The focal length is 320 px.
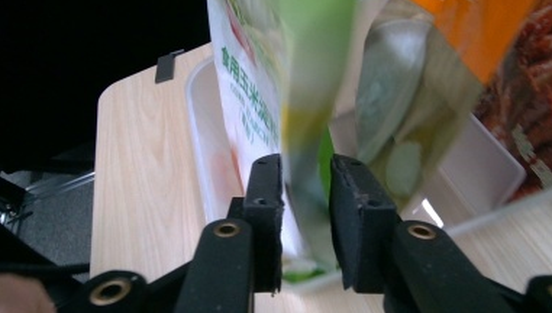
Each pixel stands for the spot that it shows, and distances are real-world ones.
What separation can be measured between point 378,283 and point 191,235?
0.628 feet

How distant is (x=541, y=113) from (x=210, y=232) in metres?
0.177

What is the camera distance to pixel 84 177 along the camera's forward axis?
1.195 metres

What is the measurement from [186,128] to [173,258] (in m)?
0.128

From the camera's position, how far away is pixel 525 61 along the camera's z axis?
18.0 cm

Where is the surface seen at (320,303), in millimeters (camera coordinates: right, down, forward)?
(28, 92, 195)

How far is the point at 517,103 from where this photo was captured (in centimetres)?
17.9

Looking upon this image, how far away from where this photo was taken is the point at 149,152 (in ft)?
0.988

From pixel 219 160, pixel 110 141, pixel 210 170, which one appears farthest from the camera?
pixel 110 141

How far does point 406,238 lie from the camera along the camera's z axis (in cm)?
6.6

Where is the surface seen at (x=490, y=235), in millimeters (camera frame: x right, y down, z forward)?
(133, 49, 194)

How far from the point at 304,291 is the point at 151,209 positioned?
5.74 inches

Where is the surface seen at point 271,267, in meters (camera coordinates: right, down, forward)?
(-0.001, 0.027, 0.077)

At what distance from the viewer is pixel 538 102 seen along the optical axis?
0.162 m

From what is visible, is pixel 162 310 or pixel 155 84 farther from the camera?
pixel 155 84

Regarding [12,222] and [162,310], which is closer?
[162,310]

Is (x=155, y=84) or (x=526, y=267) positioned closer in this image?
(x=526, y=267)

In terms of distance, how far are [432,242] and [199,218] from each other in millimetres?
209

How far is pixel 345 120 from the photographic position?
0.872 feet

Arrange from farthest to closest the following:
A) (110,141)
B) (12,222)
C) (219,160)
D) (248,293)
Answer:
1. (12,222)
2. (110,141)
3. (219,160)
4. (248,293)

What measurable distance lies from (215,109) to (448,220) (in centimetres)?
17.1

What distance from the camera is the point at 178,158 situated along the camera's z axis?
289mm

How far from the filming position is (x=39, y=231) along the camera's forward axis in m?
1.105
